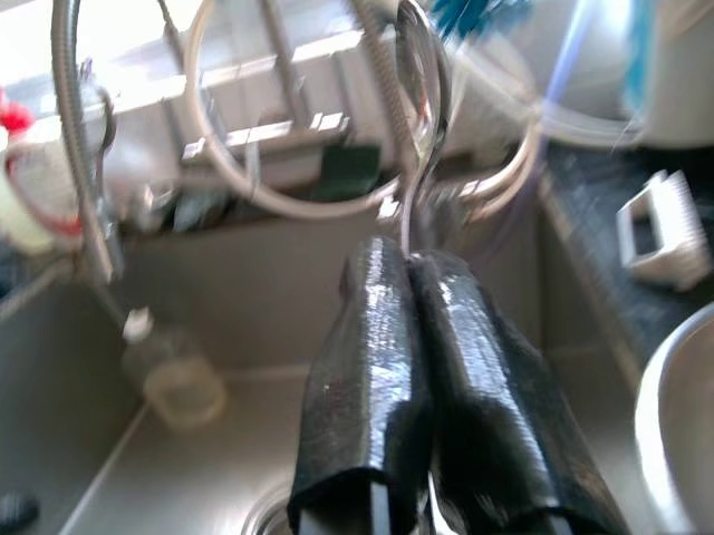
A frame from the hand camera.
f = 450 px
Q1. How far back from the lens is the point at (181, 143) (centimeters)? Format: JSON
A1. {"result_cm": 50.9}

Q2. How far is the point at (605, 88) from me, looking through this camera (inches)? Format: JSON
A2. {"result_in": 15.0}

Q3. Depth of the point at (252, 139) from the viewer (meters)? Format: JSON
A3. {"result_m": 0.428}

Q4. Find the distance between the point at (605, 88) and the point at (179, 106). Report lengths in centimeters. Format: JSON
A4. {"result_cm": 42.4}

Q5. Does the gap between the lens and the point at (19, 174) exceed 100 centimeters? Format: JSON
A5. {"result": false}

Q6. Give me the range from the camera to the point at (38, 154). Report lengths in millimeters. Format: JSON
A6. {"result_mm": 477}

